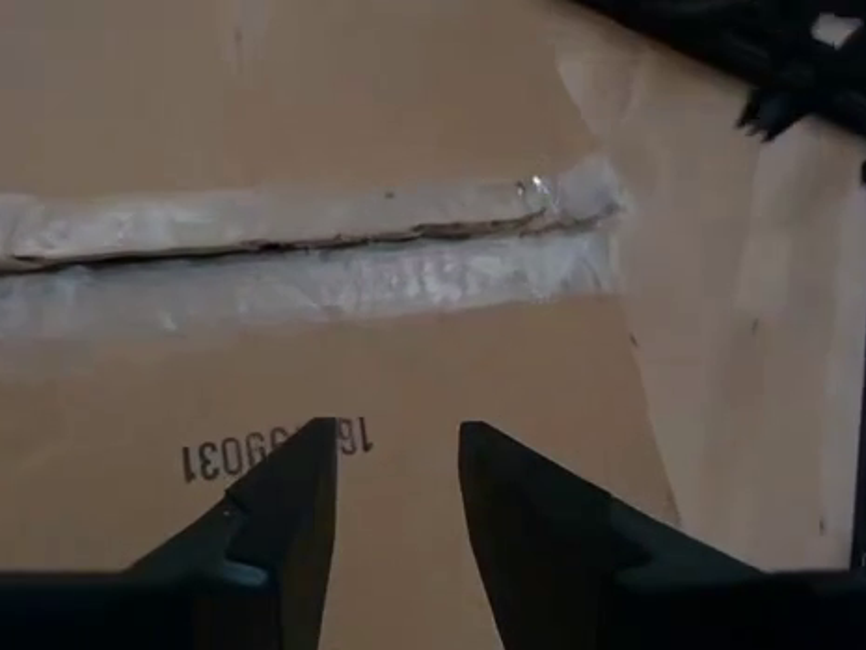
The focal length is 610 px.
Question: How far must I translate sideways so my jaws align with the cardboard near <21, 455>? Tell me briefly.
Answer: 11.8 centimetres left, more or less.

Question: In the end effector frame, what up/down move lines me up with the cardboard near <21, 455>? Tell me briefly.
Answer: Should be 4.8 centimetres down.

